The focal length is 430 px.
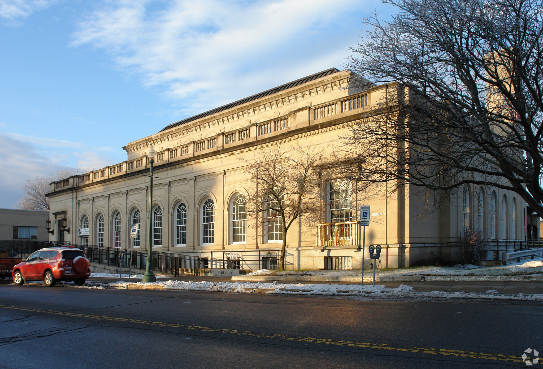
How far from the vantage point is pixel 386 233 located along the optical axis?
2000 cm

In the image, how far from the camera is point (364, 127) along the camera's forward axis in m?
16.5

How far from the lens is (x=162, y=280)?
73.0 feet

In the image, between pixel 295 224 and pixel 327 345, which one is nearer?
pixel 327 345

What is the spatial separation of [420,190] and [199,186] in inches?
619

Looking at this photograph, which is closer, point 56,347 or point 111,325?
point 56,347

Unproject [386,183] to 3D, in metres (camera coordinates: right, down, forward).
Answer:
(5.32, -0.04, 19.94)

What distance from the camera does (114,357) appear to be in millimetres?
6066

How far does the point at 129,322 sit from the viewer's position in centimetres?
886

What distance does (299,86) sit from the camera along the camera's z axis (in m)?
30.3

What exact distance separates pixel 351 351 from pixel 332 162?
1612 cm

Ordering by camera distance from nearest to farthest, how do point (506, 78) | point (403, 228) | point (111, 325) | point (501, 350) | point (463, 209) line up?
point (501, 350), point (111, 325), point (506, 78), point (403, 228), point (463, 209)

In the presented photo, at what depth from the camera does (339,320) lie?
27.4ft

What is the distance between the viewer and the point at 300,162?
2369 centimetres

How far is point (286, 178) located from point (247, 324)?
15754 mm

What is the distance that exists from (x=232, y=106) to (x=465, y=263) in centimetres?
2433

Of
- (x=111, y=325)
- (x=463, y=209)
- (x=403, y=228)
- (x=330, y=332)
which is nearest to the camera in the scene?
(x=330, y=332)

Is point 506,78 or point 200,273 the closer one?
point 506,78

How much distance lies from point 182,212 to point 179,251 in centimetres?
289

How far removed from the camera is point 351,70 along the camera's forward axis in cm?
1669

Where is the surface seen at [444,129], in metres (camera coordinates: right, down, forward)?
(5.86, -1.86, 14.58)

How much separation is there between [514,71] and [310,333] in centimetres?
1142

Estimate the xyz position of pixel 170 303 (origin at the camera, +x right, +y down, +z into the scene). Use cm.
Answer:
(-280, 331, 1189)
